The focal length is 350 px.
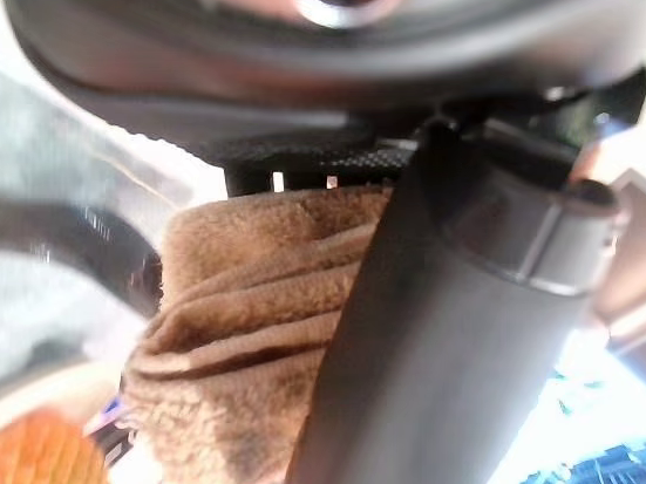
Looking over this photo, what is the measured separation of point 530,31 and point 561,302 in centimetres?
3.6

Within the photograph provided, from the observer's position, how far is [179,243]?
98mm

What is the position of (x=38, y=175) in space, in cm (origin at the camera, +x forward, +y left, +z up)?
(25.9, 20.0, 4.6)

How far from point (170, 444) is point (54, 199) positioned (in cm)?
27.1

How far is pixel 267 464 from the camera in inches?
3.15

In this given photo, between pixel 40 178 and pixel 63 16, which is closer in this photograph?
pixel 63 16

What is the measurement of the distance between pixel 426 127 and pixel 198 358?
67 millimetres

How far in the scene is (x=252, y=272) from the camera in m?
0.087

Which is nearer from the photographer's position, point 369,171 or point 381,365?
point 381,365

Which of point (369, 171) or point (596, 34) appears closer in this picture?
point (596, 34)

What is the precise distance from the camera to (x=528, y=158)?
0.173 feet

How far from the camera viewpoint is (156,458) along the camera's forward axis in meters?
0.082

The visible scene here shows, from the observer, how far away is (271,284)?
84 millimetres

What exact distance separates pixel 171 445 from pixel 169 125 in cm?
6.9

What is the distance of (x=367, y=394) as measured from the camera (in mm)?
60

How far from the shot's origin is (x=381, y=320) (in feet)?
0.195

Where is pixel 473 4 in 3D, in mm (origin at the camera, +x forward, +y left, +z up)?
(45, -18, 28)

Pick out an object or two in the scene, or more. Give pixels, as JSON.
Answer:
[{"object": "cloth", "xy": [253, 338]}]
